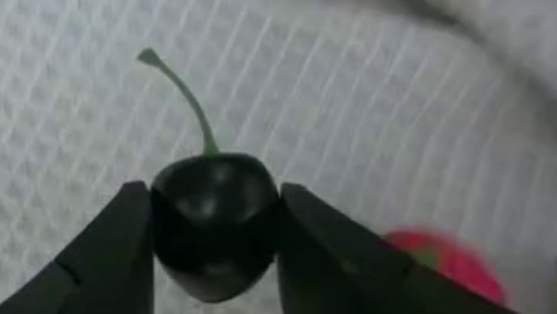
Q: How much larger is the depth of the spot at pixel (361, 217) than that of the dark cherry at (213, 221)? In m, please. Format: JSON
A: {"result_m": 0.060}
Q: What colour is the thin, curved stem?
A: Green
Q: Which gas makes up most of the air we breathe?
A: Nitrogen
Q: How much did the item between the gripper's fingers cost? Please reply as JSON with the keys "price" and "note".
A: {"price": null, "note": "The photo doesn't show what it cost."}
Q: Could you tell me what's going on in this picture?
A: Two dark gripper fingers are on either side of a dark, round, cherry-like fruit with a stem, above a pale textured surface with a blurry red object nearby.
Q: What is the direct line distance between the dark cherry at (213, 221) and the spot at pixel (195, 252)? In m, please. Format: JSON
A: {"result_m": 0.006}
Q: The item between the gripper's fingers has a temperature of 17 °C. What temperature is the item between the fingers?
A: 17 °C
Q: Which is closer: the spot at pixel (28, 87), the spot at pixel (127, 215)? Format: JSON
A: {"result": "spot at pixel (127, 215)"}
